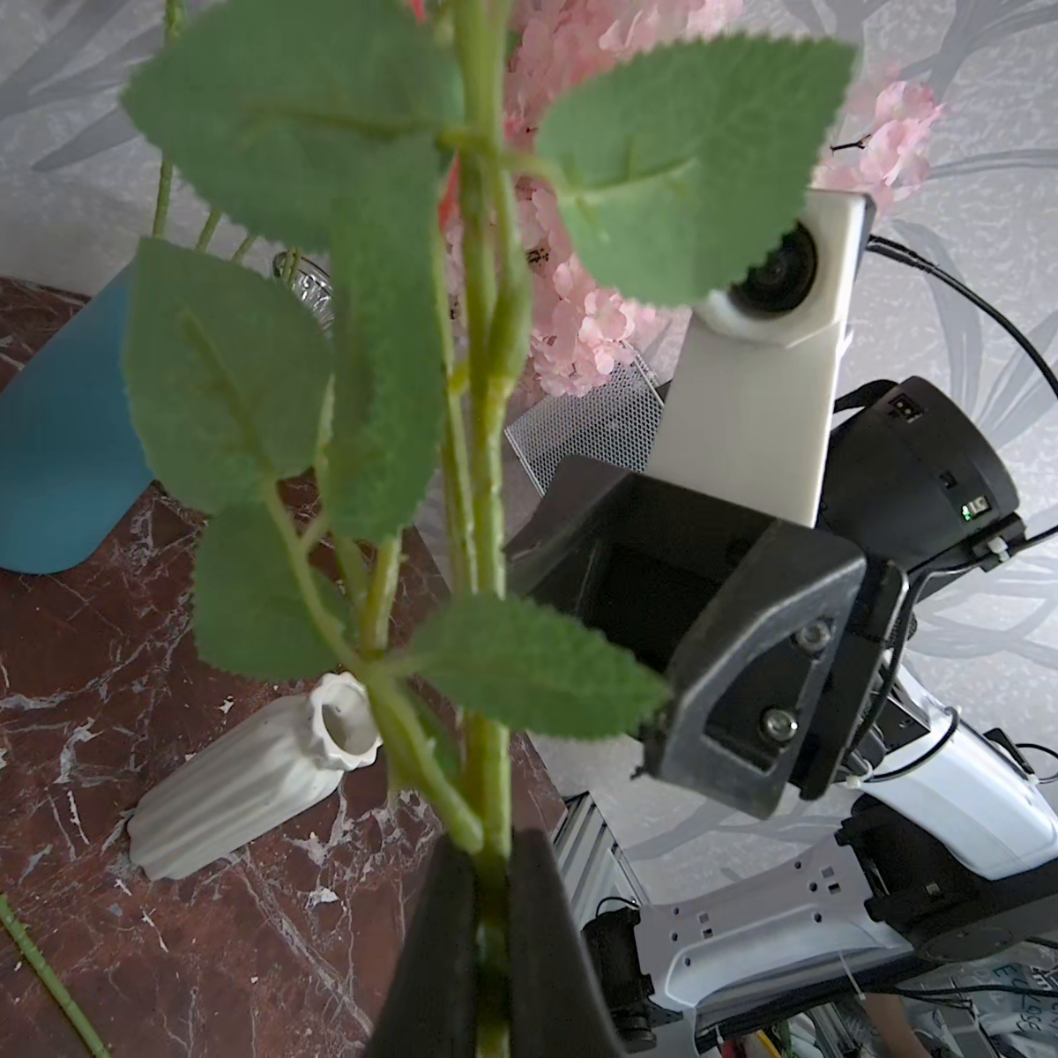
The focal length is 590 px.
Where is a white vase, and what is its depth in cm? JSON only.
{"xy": [279, 762], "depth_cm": 31.8}
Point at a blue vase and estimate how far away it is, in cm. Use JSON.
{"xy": [44, 472], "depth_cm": 35.0}
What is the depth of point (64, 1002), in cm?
31.2
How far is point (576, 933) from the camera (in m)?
0.072
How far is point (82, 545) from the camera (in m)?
0.406
